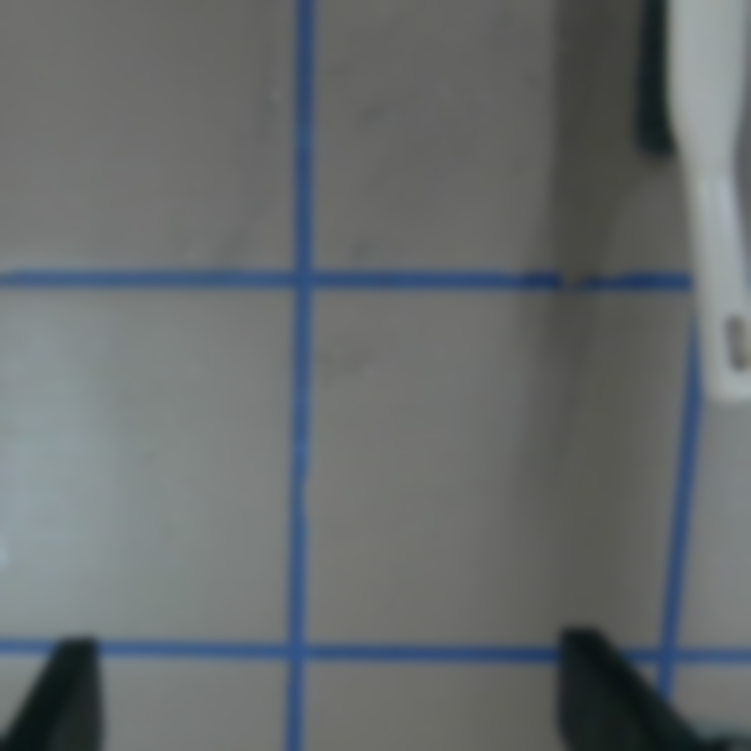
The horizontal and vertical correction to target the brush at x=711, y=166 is twenty-one centimetres to the right and fourteen centimetres up.
